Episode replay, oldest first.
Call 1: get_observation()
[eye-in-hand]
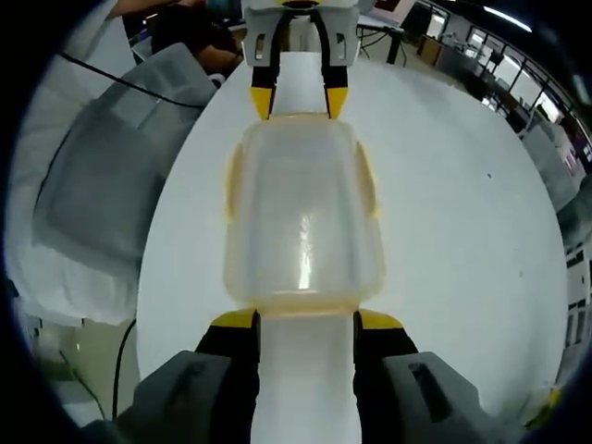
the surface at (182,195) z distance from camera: 0.223 m.
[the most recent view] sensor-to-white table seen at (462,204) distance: 0.228 m.
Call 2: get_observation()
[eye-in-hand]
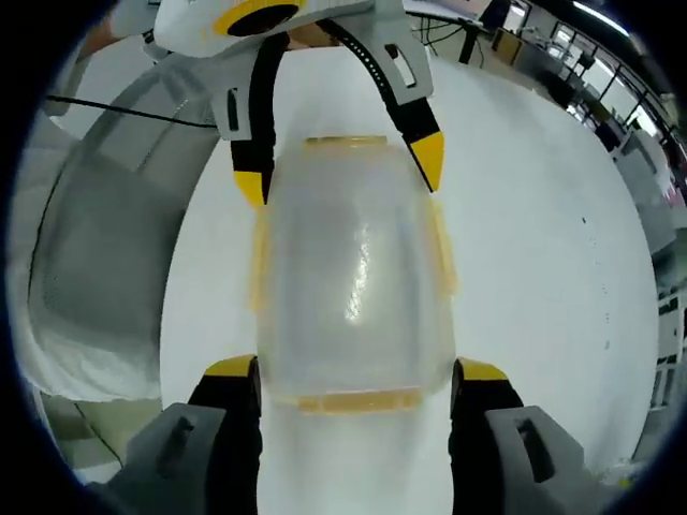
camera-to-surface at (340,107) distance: 0.274 m.
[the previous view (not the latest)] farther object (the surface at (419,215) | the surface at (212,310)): The surface at (419,215).
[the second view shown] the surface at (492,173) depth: 0.241 m.
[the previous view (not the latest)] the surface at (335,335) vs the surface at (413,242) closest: The surface at (335,335).
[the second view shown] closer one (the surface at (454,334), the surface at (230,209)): The surface at (454,334).
